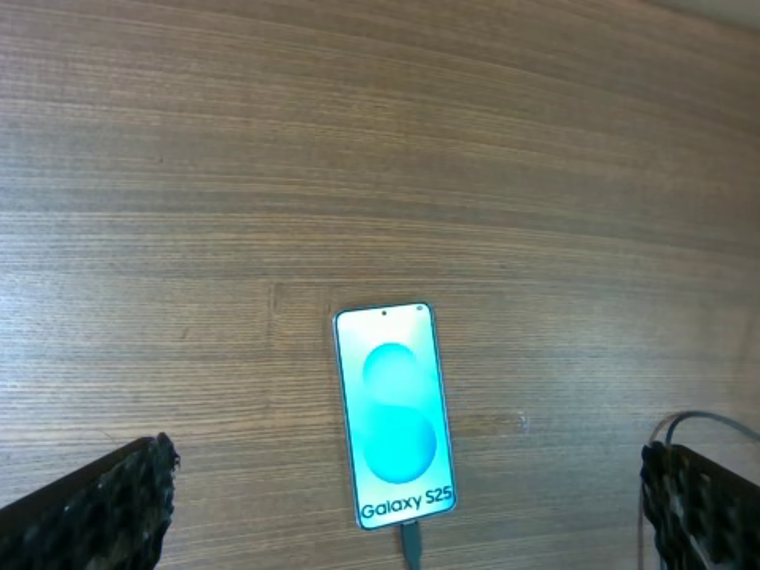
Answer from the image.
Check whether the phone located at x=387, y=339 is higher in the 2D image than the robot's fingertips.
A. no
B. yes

B.

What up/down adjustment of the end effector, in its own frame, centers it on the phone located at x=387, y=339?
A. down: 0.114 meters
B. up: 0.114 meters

A.

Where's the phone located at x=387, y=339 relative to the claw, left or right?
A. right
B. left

B.

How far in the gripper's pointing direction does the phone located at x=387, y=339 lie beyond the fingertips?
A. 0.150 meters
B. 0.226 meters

B.

